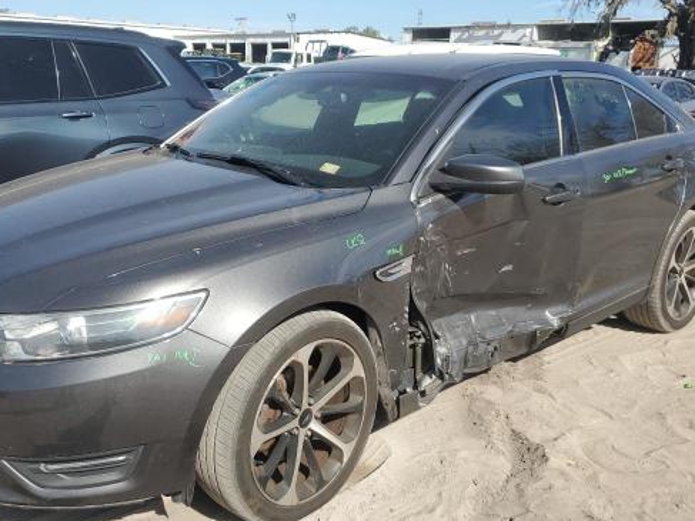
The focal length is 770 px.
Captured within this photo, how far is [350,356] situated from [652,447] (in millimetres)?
1583

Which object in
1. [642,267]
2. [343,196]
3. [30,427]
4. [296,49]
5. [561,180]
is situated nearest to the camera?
[30,427]

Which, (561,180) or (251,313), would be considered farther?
(561,180)

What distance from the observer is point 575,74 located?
4160mm

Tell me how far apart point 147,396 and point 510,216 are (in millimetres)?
1906

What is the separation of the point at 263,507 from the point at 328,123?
5.79ft

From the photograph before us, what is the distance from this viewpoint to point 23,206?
9.93ft

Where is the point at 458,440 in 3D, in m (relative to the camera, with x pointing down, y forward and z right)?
(0.82, 3.52, 0.51)

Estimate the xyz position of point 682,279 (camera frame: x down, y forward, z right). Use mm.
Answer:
(119, 5005, 2129)

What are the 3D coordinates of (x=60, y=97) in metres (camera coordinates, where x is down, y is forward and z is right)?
(-1.25, 5.82, -2.20)

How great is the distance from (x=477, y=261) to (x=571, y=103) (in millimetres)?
1185

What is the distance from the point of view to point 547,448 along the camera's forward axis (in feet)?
11.4

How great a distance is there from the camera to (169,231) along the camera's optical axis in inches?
104

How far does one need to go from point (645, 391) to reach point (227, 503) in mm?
2528

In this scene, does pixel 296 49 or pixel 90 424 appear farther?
pixel 296 49

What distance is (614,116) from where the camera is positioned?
4338 millimetres

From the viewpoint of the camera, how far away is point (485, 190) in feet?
10.3

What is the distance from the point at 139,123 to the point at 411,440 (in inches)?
148

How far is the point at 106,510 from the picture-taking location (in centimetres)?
286

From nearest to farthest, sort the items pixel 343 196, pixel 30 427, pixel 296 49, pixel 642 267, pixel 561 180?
pixel 30 427, pixel 343 196, pixel 561 180, pixel 642 267, pixel 296 49

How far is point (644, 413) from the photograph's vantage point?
3.90 m

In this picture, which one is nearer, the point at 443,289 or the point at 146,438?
the point at 146,438

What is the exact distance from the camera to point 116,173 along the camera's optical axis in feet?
11.3
